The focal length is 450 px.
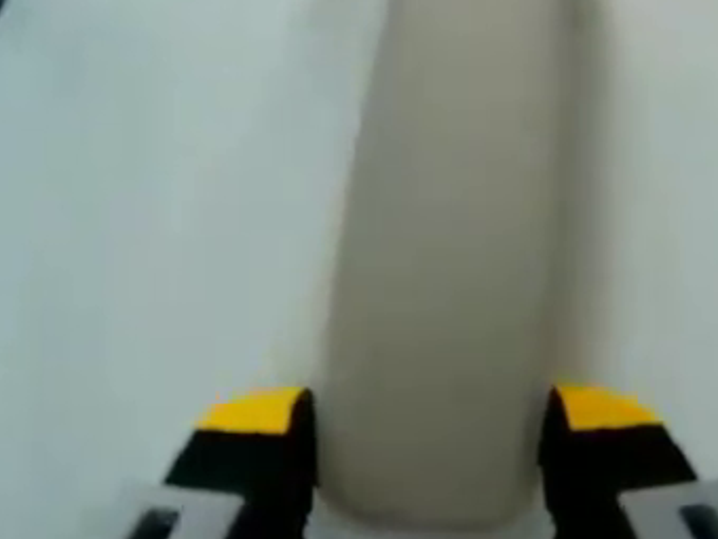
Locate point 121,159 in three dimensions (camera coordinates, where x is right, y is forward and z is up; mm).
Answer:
(-95, 152, 38)

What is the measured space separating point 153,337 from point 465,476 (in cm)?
11.0

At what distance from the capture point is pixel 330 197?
0.448ft

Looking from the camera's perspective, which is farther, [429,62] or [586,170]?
[586,170]

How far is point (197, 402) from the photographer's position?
13.9 cm

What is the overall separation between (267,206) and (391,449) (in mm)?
83

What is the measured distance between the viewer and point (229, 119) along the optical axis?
0.145m

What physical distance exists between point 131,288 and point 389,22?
12.5cm

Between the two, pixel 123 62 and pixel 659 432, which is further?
pixel 123 62

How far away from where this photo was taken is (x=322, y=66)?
0.463 ft

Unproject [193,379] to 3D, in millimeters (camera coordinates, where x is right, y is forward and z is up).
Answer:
(-57, 140, -38)

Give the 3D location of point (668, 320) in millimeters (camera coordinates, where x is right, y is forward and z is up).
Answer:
(97, 116, -20)

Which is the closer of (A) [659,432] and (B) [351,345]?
(A) [659,432]

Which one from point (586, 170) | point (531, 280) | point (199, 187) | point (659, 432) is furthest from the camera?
point (199, 187)

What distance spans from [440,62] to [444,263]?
0.052 meters

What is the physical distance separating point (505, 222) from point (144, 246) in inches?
4.80

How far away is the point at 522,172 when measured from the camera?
0.100m

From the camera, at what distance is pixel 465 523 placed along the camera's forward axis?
0.098 meters

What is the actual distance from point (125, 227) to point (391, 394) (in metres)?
0.114

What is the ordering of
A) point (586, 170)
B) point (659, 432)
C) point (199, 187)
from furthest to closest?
1. point (199, 187)
2. point (586, 170)
3. point (659, 432)

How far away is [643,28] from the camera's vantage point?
4.84 inches

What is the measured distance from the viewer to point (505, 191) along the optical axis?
0.328 feet

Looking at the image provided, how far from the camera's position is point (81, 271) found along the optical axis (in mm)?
151
